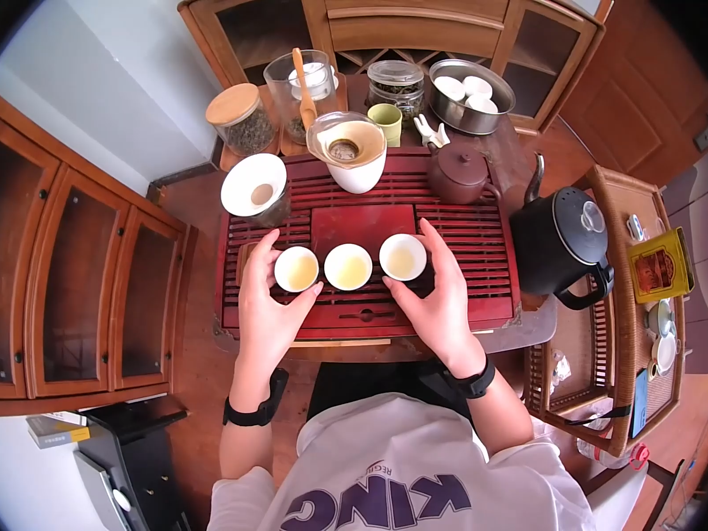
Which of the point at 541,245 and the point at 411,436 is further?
the point at 541,245

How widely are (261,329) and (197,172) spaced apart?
128.3 cm

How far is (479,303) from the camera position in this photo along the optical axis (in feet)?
1.051

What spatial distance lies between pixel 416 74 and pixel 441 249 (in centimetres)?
31.4

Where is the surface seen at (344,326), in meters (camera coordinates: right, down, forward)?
(-0.012, 0.075, 0.332)

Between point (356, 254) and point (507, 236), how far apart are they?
21.5cm

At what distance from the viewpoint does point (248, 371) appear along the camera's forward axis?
0.262 metres

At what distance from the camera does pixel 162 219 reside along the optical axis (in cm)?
91.9

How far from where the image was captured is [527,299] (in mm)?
364

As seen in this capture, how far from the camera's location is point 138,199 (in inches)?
30.59

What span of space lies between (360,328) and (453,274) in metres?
0.131

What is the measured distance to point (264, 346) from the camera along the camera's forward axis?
264 mm

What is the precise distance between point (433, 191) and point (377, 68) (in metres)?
0.245

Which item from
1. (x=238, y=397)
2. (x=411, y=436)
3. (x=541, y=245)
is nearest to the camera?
(x=238, y=397)

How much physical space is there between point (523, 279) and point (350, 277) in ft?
0.889

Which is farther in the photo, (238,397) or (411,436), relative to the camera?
(411,436)

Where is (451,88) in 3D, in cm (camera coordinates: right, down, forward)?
(18.7, -34.2, 41.6)

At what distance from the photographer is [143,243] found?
4.297 feet

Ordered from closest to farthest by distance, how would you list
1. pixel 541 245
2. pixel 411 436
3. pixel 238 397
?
pixel 238 397 → pixel 411 436 → pixel 541 245

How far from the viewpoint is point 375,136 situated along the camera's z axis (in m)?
0.295

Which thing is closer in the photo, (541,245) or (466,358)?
(466,358)

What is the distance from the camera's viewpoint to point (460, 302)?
0.872ft

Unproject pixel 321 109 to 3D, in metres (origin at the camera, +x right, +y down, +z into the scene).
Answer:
(-0.060, -0.304, 0.462)
